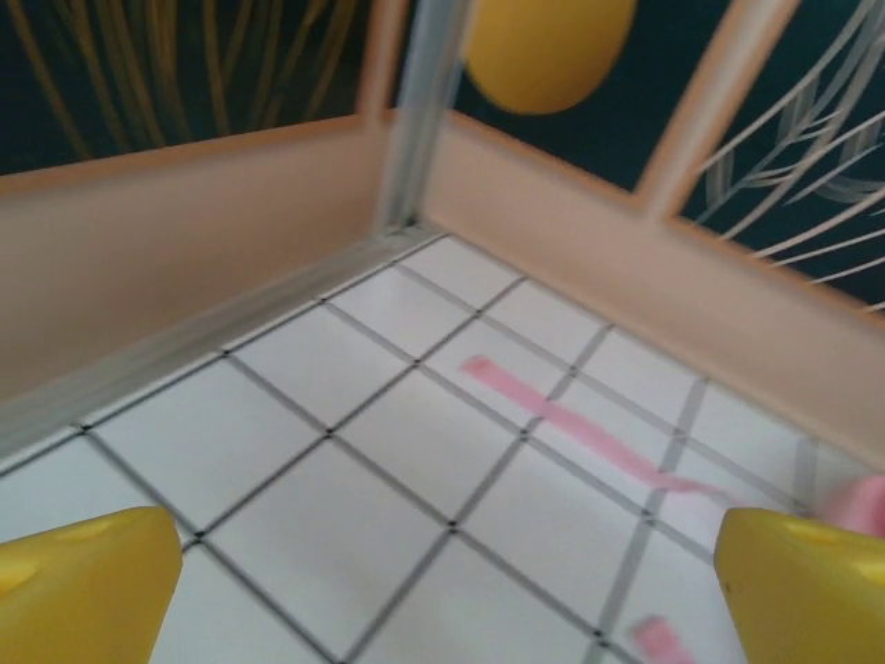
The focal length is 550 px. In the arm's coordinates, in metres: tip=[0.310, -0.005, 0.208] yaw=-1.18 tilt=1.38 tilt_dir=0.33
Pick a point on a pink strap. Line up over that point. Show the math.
Pink strap: at (484, 370)
Where the gripper would land: below the image
Error right in the image ≈ 0.089 m
Error up in the image ≈ 0.280 m
Image right, in the arm's axes = (cos(yaw), sin(yaw)) = (cos(-1.18), sin(-1.18)) = (0.381, -0.925)
Image up, in the arm's axes = (-sin(yaw), cos(yaw)) = (0.925, 0.381)
Move = error right × image right + error up × image up = 0.089 × (0.381, -0.925) + 0.280 × (0.925, 0.381) = (0.293, 0.024) m
Target = tip + move = (0.310, -0.005) + (0.293, 0.024) = (0.603, 0.019) m
Length of the move = √(0.293² + 0.024²) = 0.294 m
Already lined up (within 0.02 m)? 0.294 ≥ 0.02, so no
